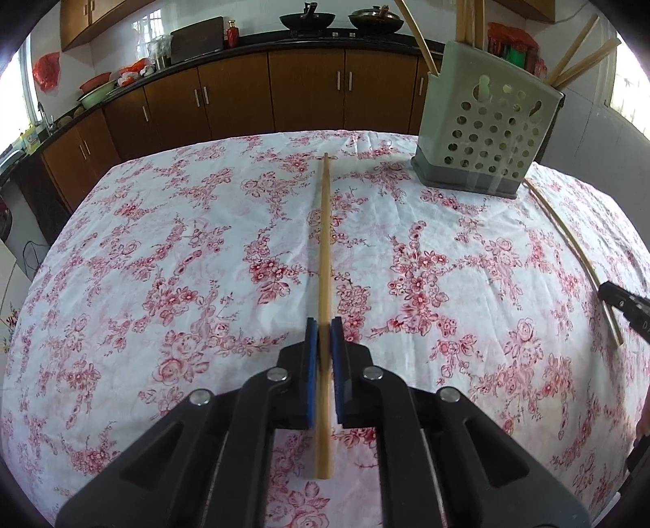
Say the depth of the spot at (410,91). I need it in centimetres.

About 104.7 cm from the camera.

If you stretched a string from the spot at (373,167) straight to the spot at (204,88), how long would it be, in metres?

Around 1.322 m, point to point.

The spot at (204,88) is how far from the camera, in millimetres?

That's 977 mm.

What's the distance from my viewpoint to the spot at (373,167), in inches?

That's 9.4 in.

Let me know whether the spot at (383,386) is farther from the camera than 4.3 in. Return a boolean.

False

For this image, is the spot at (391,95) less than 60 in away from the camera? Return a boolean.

True

